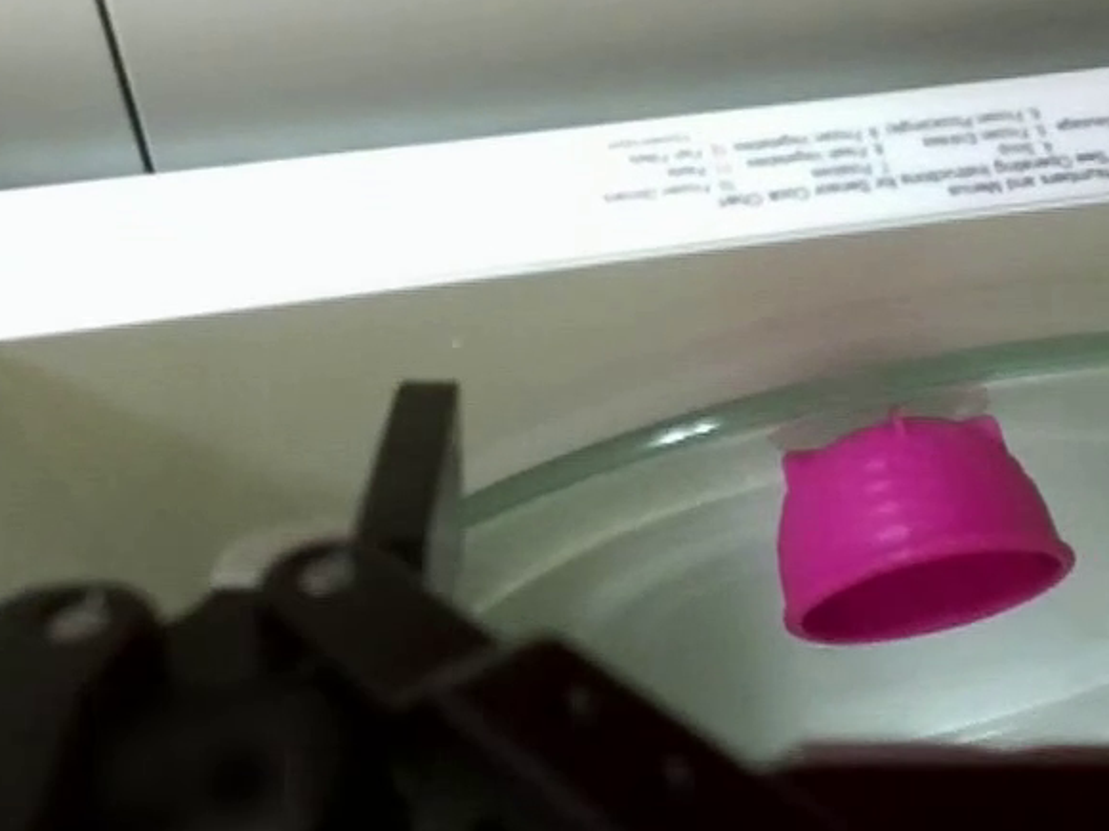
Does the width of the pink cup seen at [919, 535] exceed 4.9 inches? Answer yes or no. no
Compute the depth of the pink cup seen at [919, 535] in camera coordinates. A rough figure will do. 11 inches
